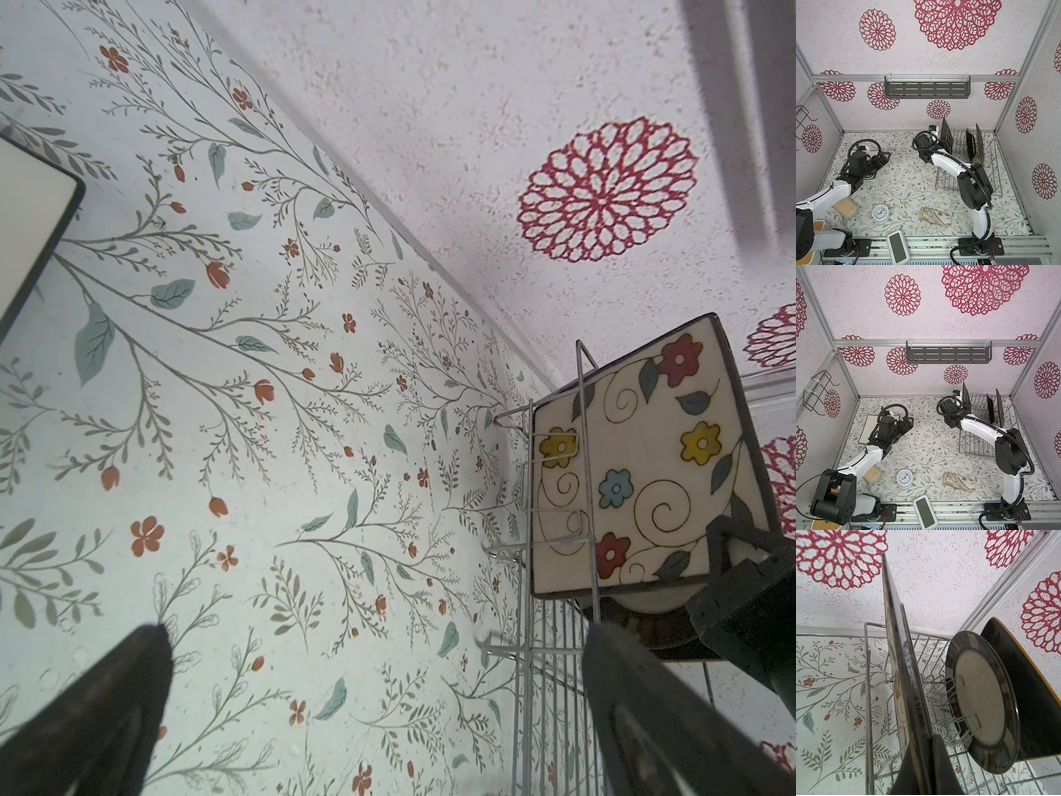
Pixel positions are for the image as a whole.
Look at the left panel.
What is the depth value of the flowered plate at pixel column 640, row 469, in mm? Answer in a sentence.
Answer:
The distance from the camera to the flowered plate at pixel column 640, row 469 is 396 mm.
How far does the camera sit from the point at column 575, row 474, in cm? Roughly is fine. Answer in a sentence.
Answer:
The point at column 575, row 474 lies at roughly 45 cm from the camera.
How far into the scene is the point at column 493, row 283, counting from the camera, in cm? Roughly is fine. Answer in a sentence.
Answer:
Measured from the camera, the point at column 493, row 283 is 60 cm away.
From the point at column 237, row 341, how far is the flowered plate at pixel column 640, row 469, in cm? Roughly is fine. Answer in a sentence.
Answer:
Measured point to point, the point at column 237, row 341 and the flowered plate at pixel column 640, row 469 are 34 cm apart.
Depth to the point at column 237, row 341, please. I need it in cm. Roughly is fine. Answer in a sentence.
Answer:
In this image, the depth of the point at column 237, row 341 is roughly 28 cm.
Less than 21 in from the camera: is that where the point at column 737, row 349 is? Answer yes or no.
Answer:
No
